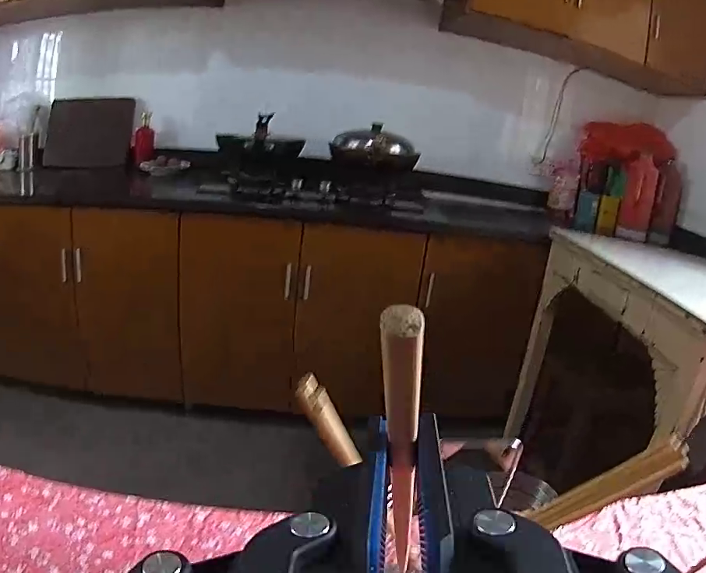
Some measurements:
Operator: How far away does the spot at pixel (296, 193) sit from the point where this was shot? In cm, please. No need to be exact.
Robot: roughly 150 cm
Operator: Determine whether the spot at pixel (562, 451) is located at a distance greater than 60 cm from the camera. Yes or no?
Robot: yes
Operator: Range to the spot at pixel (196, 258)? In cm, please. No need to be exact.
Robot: roughly 139 cm
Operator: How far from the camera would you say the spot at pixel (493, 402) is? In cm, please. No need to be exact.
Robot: roughly 164 cm
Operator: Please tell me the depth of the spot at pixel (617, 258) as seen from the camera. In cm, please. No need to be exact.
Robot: roughly 109 cm
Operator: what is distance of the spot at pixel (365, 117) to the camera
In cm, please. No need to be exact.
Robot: roughly 183 cm
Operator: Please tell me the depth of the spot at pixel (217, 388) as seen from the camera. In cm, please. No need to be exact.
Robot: roughly 154 cm
